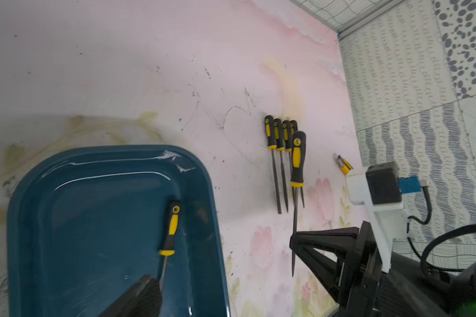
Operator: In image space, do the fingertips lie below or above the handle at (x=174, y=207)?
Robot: below
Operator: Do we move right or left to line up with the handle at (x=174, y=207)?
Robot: left
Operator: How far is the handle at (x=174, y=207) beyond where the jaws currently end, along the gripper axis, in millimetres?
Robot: 174 millimetres
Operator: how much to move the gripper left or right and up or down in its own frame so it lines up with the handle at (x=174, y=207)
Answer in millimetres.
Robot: 121 millimetres to the left and 101 millimetres down
